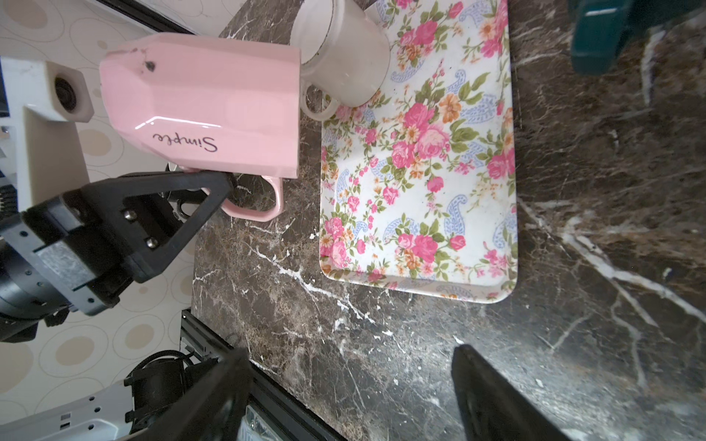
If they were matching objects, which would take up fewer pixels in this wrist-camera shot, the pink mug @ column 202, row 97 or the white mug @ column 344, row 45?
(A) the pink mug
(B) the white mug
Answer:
B
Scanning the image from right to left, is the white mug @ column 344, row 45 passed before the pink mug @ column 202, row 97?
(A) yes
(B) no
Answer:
A
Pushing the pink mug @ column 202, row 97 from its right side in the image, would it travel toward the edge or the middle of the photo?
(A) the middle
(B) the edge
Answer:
B
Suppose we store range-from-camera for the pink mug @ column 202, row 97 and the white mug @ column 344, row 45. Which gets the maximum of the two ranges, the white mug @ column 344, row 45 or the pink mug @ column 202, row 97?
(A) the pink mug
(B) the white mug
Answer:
B
